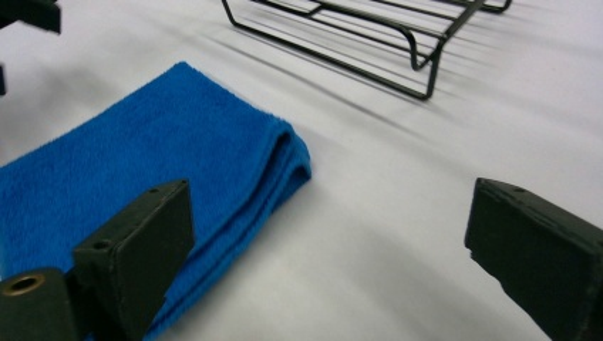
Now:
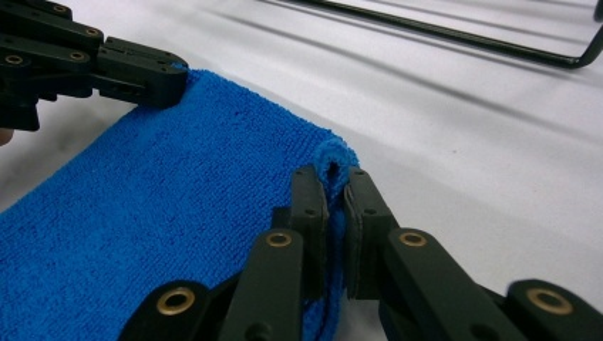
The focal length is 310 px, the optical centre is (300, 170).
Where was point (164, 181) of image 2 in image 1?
[158, 143]
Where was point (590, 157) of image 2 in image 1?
[421, 147]
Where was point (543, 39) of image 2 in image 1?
[413, 82]
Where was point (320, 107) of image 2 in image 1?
[274, 108]
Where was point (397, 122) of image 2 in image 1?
[321, 121]
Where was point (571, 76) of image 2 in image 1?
[422, 104]
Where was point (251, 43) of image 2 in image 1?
[233, 62]
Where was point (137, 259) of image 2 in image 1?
[133, 188]
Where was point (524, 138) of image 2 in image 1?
[390, 135]
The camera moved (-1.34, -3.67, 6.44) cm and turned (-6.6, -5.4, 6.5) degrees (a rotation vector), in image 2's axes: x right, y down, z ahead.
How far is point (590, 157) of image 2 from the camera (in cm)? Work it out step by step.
Match in image 1: (421, 147)
Lens distortion: small
Corrected for the turn = (421, 147) rotated by (6.6, 5.4, -6.5) degrees = (453, 93)
Shift in x = 453 - 590 = -137 px
Pixels from centre = 453 - 300 = 153 px
Depth = (focal length · move right - pixels from centre · move ahead) / shift = (310 · (-1.34) - 153 · 6.44) / (-137) = (-415.4 - 985.32) / (-137) = -1400.72 / (-137) = 10.2 cm
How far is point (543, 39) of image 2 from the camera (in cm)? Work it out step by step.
Match in image 1: (413, 82)
Lens distortion: small
Corrected for the turn = (413, 82) rotated by (6.6, 5.4, -6.5) degrees = (439, 22)
Shift in x = 439 - 543 = -104 px
Pixels from centre = 439 - 300 = 139 px
Depth = (focal length · move right - pixels from centre · move ahead) / shift = (310 · (-1.34) - 139 · 6.44) / (-104) = (-415.4 - 895.16) / (-104) = -1310.56 / (-104) = 12.6 cm
